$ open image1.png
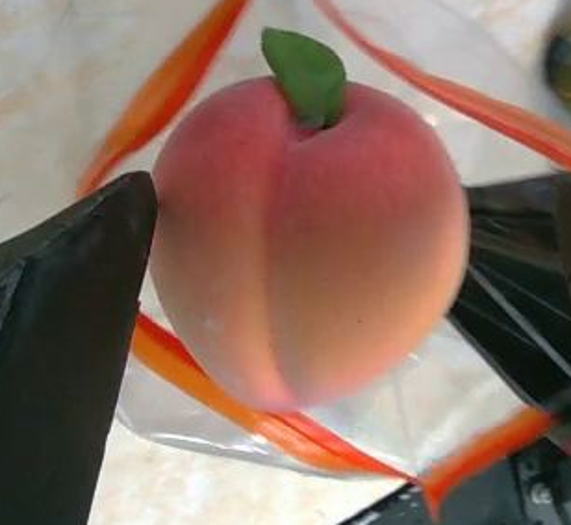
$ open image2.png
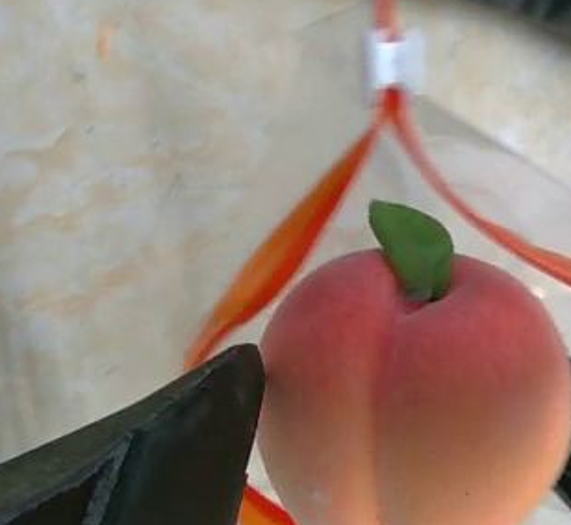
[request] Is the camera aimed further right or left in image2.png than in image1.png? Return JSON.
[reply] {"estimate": "left"}
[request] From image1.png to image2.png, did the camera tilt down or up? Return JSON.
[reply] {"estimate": "up"}
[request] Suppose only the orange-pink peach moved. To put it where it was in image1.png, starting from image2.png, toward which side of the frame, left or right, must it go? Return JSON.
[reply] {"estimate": "left"}
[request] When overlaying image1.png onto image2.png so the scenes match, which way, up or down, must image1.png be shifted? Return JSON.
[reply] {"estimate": "down"}
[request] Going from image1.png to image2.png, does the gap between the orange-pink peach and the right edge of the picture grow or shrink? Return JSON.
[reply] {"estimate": "shrink"}
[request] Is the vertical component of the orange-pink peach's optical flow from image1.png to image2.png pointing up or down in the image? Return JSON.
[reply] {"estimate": "down"}
